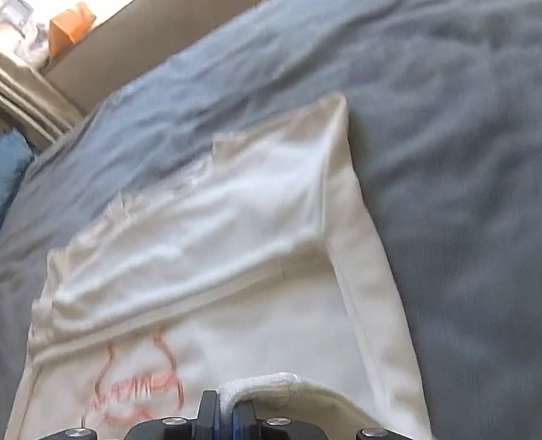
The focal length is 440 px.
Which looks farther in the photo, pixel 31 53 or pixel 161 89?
pixel 31 53

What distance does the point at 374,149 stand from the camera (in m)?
0.41

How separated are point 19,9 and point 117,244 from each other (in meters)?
2.35

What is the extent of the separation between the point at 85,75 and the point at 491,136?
1.82 m

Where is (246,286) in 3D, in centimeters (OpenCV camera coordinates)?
(-2.1, 5.7, 37.6)

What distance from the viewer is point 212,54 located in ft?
2.86

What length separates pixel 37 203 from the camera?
0.93m

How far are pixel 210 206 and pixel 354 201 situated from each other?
179 millimetres

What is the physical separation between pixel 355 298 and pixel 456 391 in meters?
0.09

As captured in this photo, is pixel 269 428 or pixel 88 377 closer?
pixel 269 428

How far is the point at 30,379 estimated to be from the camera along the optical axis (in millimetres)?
464

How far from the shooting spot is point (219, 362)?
339mm

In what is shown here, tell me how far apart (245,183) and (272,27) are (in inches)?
18.21

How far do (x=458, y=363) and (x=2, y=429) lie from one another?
0.55m

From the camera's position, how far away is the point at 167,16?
160.2cm

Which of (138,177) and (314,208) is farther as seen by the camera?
(138,177)

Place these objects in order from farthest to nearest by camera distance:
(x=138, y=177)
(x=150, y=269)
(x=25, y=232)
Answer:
(x=25, y=232) → (x=138, y=177) → (x=150, y=269)

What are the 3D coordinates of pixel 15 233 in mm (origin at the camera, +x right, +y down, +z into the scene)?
(-589, 12, 910)

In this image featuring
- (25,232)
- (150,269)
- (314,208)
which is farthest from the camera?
(25,232)

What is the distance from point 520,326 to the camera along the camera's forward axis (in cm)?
23.7

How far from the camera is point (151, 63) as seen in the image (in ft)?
5.69

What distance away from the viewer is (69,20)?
1.66m

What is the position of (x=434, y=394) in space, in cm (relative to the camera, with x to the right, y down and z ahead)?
(10.1, 10.1, 24.0)
